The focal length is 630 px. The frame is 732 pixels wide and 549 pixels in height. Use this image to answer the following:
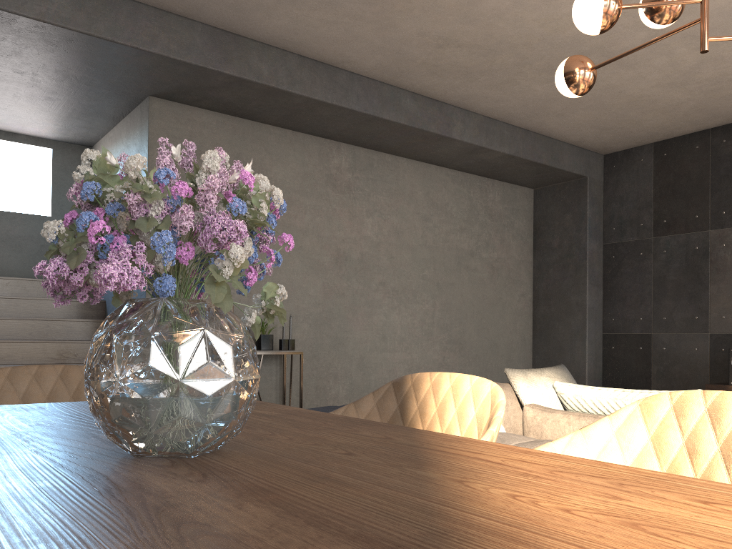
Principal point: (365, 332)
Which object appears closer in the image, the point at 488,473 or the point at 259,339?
the point at 488,473

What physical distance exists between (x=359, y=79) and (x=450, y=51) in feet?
2.62

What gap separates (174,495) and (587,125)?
21.3ft

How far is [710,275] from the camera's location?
6230mm

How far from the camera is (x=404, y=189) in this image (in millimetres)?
6357

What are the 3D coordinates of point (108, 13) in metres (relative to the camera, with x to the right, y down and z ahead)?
(-1.60, -1.98, 3.91)

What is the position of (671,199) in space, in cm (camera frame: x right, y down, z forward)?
(317, -138, 655)

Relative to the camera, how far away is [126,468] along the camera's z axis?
2.29ft

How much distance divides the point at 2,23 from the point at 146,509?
13.9 feet

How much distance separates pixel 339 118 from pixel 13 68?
7.80ft

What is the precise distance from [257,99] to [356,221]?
1537 millimetres

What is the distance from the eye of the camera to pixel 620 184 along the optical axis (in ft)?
23.0

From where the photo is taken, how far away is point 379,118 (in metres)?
5.23

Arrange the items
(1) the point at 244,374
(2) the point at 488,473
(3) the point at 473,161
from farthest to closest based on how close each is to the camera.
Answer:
(3) the point at 473,161, (1) the point at 244,374, (2) the point at 488,473

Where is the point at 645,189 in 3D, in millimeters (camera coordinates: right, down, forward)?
(3005, -1531, 6777)

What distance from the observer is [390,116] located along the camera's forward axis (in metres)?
5.28

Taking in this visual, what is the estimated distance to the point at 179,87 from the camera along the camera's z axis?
4.64 metres

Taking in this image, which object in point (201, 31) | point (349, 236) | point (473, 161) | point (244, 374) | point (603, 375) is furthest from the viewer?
point (603, 375)

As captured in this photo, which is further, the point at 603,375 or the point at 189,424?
the point at 603,375

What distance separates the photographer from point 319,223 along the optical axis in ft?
18.8

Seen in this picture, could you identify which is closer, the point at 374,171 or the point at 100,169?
the point at 100,169

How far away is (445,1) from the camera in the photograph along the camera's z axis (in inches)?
157

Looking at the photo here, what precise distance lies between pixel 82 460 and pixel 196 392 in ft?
0.54
